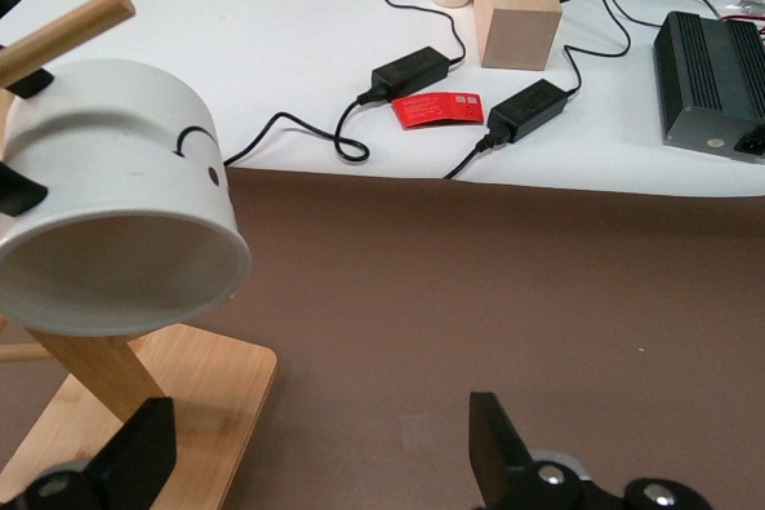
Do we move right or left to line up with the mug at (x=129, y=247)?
left
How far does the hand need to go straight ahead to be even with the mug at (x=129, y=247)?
70 millimeters
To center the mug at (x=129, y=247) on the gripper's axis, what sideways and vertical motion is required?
left by 95 millimeters, up by 42 millimeters
